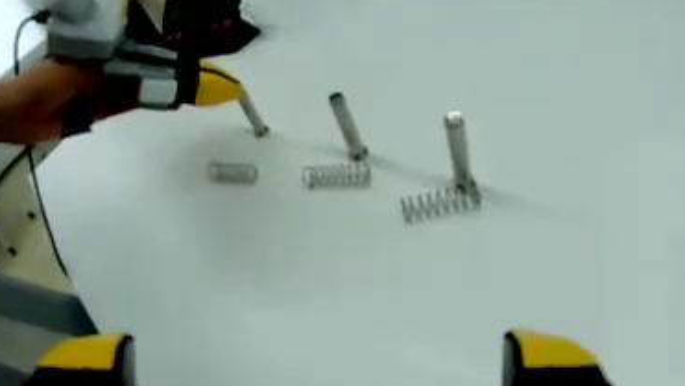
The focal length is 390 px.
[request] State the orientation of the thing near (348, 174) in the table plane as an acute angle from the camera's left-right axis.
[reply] 14 degrees.
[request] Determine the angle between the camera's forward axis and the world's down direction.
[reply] 47 degrees.
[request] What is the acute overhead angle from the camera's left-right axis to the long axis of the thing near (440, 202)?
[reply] 2 degrees.
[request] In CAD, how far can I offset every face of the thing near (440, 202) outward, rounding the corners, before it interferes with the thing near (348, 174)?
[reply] 3.8 centimeters.
